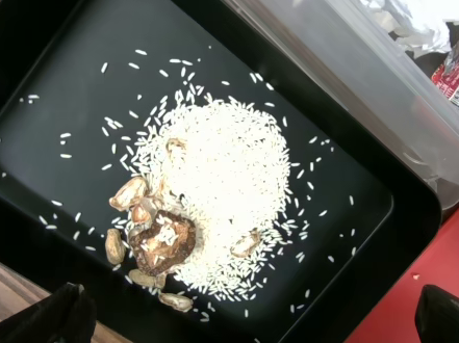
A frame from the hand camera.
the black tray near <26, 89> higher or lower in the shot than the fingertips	higher
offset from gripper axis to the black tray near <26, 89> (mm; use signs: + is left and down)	[140, -34]
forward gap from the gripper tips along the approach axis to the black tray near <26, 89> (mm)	139
